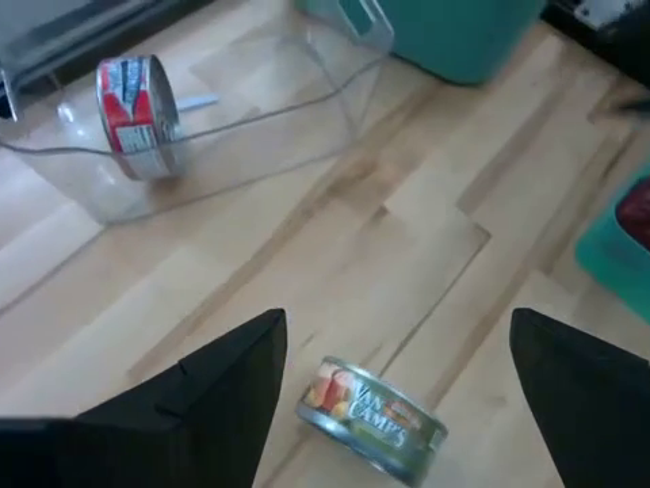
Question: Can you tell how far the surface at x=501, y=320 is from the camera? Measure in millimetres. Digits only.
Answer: 331

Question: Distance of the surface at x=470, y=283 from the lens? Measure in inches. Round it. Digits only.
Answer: 13

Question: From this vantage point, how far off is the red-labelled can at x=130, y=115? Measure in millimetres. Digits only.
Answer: 288

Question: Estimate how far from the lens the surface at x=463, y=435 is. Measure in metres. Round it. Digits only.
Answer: 0.29

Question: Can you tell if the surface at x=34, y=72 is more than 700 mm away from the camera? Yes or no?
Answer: no

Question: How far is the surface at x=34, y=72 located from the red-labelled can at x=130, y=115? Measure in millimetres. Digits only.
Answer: 154

